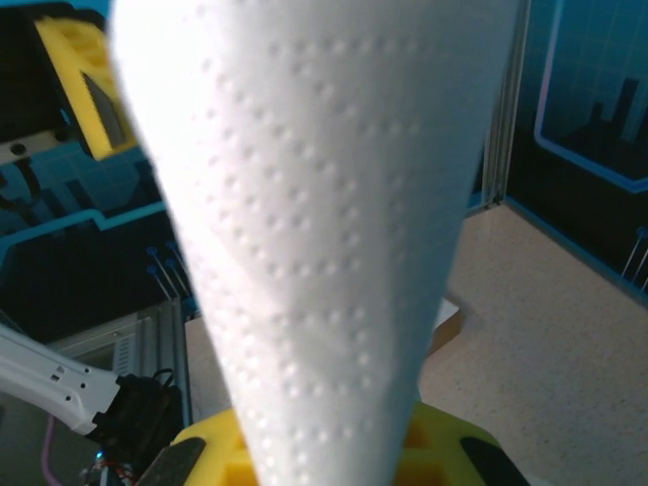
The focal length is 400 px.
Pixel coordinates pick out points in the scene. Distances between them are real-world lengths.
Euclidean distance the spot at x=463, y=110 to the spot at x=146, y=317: 83.5cm.
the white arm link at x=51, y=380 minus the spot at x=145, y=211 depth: -24.0cm.
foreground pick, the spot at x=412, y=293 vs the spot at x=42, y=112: The spot at x=412, y=293.
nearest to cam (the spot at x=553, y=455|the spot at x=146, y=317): The spot at x=553, y=455.
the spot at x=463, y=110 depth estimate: 5.0cm.
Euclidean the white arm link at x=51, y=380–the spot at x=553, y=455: 59.5cm.
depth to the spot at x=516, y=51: 71.2cm.
